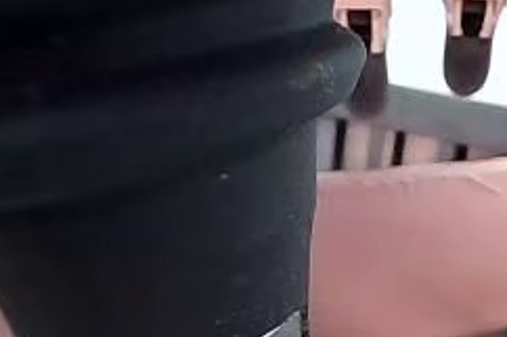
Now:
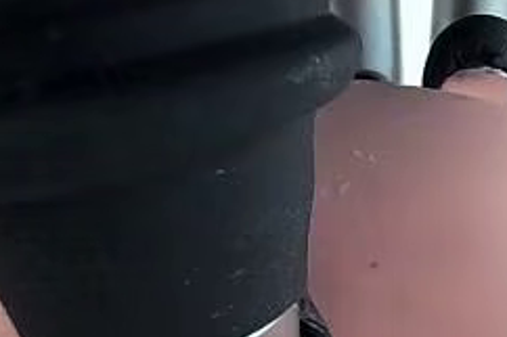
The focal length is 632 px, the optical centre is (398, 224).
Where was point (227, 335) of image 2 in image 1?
on the gripper
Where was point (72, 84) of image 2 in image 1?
on the gripper
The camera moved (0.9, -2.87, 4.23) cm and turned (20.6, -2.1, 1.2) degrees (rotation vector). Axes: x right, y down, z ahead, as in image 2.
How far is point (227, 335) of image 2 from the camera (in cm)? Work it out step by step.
Same point in image 1: it moves with the camera, so can't triangulate
Depth ≈ 6.1 cm
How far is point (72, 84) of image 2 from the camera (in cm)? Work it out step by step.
Same point in image 1: it moves with the camera, so can't triangulate
Depth ≈ 4.5 cm
